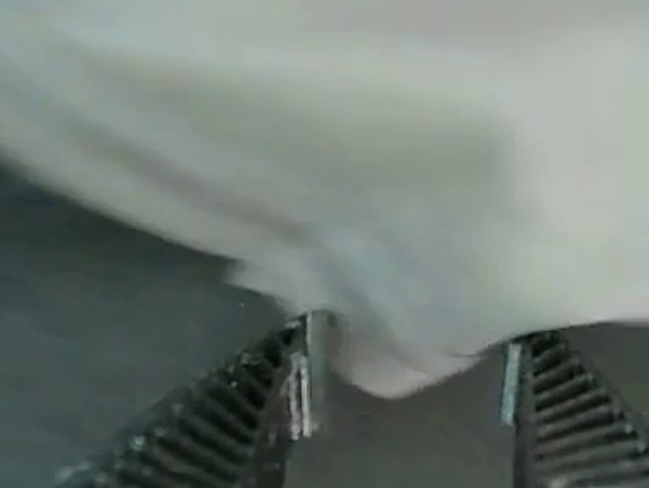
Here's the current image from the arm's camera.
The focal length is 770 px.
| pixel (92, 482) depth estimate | 102 millimeters |
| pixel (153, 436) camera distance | 111 millimeters |
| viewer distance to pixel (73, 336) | 153 millimeters |
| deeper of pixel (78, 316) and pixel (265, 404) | pixel (78, 316) |
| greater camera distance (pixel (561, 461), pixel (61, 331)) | pixel (61, 331) |
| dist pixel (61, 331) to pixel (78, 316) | 5 millimeters |
